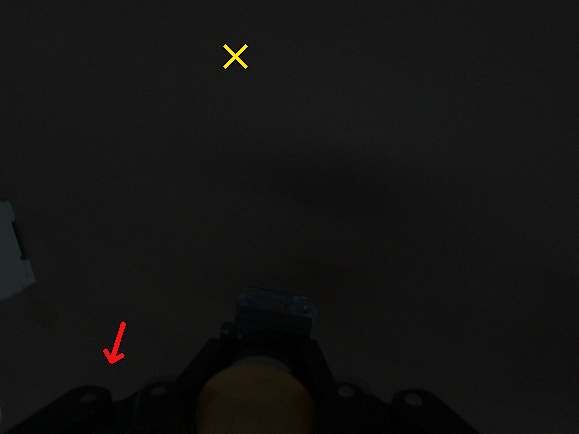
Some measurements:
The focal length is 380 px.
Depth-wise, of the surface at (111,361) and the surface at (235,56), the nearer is the surface at (235,56).
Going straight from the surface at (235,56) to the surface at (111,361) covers 10.7 in.
